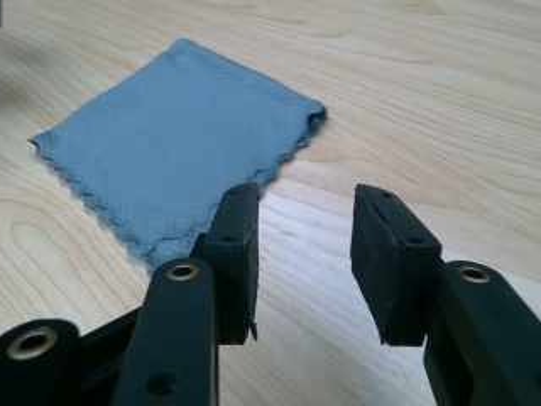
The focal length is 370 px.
The depth of the spot at pixel 274,237 is 16.0 centimeters.
Looking through the camera, the spot at pixel 19,203 is about 18.7 centimeters away.
The camera is separated from the spot at pixel 394,44 by 24.2 centimeters.
With the spot at pixel 327,366 set to zero depth, the spot at pixel 87,80 sits at 12.2 centimeters.
The range from the camera to the spot at pixel 320,117 is 20.5 centimeters.
